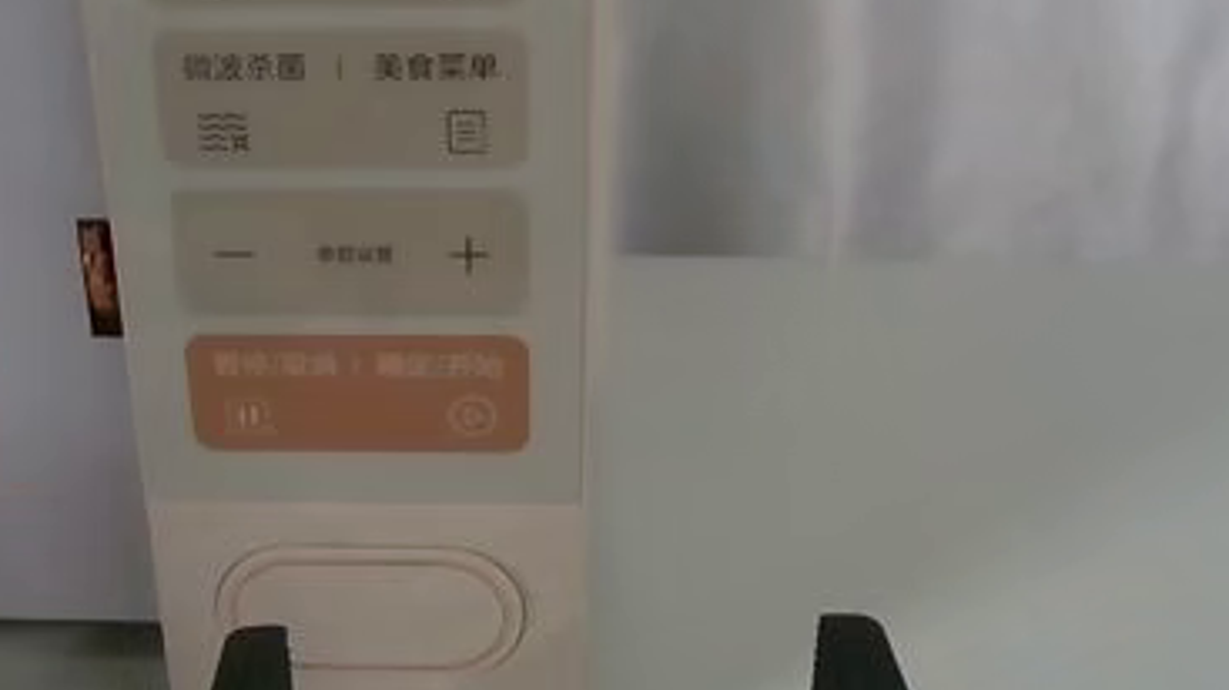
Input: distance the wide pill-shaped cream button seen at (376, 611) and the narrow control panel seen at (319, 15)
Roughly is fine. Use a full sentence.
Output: The segment joining the wide pill-shaped cream button and the narrow control panel has a length of 0.11 m.
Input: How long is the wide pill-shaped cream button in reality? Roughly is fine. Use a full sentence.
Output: The length of the wide pill-shaped cream button is about 0.06 m.
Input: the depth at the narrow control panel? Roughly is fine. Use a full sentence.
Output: In this image, the depth of the narrow control panel is roughly 0.20 m.
